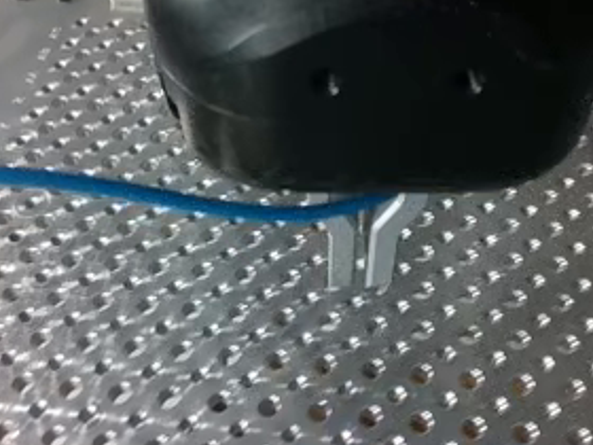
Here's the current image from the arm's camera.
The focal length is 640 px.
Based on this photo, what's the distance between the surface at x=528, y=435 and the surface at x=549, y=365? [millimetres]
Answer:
approximately 33mm
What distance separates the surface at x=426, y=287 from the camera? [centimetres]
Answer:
approximately 28.6cm
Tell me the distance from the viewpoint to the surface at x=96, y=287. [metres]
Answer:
approximately 0.288m
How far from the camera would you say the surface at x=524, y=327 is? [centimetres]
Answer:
approximately 27.4cm
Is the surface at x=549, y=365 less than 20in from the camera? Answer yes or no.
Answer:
yes
